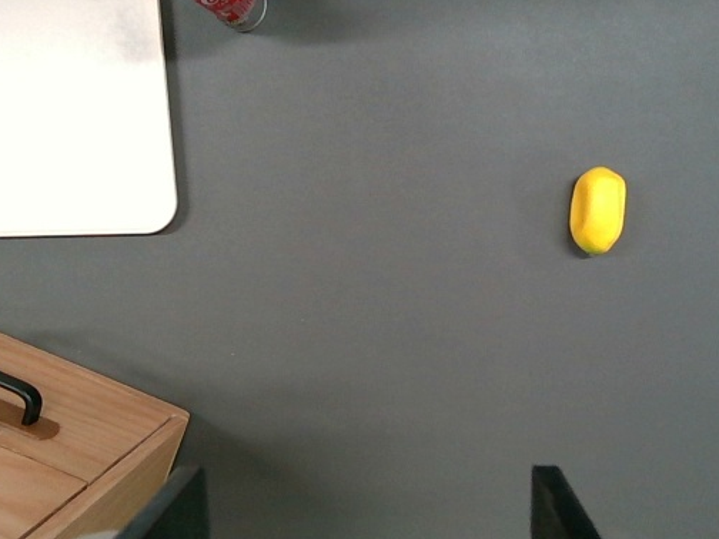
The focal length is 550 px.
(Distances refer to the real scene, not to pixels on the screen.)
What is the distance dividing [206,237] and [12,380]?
0.215m

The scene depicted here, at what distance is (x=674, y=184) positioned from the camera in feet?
1.733

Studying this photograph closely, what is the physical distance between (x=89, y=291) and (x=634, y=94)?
595mm

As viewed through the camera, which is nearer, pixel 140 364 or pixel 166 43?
pixel 166 43

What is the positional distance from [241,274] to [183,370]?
0.413 feet

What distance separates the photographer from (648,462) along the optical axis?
0.568 meters

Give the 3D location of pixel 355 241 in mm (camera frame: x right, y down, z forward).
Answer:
(-3, -28, 569)

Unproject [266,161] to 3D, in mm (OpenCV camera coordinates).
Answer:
(-94, -109, 568)

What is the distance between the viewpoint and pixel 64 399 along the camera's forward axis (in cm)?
54.1

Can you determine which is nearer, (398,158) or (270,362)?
(398,158)

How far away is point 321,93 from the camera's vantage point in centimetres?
55.4

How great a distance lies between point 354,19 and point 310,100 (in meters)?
0.088

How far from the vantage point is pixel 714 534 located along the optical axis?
571mm

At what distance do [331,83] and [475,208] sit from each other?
190mm

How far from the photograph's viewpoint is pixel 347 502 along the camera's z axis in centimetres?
60.7

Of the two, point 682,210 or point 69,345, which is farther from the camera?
point 69,345

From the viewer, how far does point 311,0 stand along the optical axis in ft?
1.782

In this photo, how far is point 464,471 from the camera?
0.589 metres

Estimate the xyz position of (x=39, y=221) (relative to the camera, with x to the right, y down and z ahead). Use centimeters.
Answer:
(-33.7, -5.0, 60.1)

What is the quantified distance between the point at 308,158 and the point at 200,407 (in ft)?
0.964

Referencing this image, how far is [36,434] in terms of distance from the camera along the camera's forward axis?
1.572 ft
